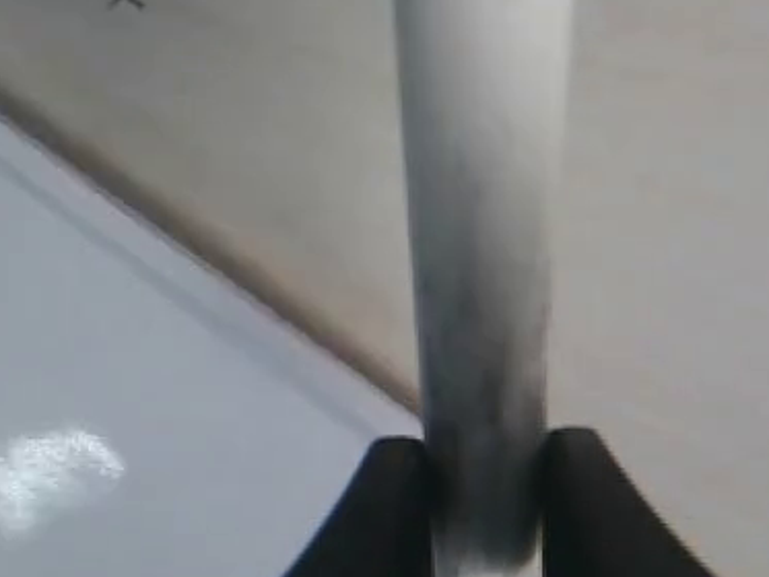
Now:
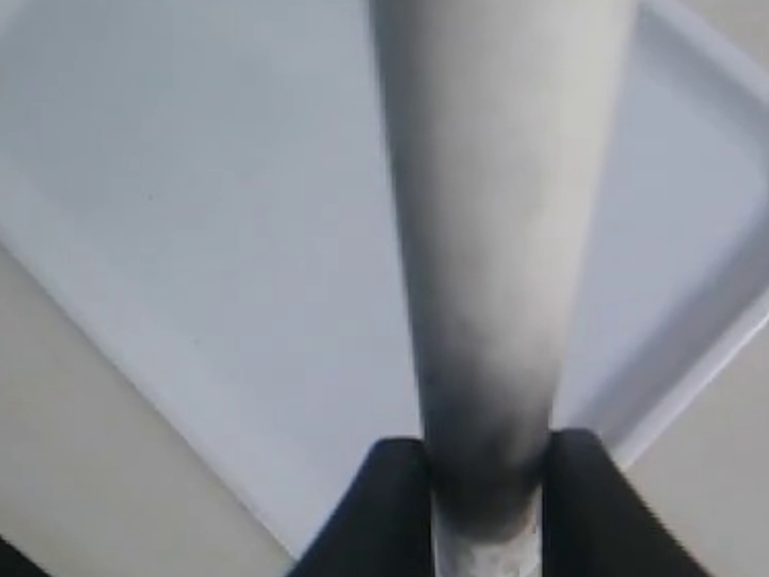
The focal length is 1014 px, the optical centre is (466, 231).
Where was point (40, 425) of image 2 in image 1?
out of view
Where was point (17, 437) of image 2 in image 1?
out of view
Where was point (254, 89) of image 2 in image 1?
[62, 547]
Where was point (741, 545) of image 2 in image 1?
out of view
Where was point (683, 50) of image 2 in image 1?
hidden
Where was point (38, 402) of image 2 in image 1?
out of view
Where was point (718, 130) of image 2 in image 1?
out of view
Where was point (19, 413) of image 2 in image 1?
out of view
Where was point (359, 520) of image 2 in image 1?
on the gripper
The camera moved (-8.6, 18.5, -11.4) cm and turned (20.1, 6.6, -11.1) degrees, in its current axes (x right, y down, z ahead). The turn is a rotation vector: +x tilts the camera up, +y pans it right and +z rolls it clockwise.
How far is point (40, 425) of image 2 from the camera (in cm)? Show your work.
Match in image 1: out of view, so can't triangulate
Depth by eye ≈ 33.8 cm
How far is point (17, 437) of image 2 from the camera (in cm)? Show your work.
Match in image 1: out of view, so can't triangulate
Depth by eye ≈ 34.0 cm
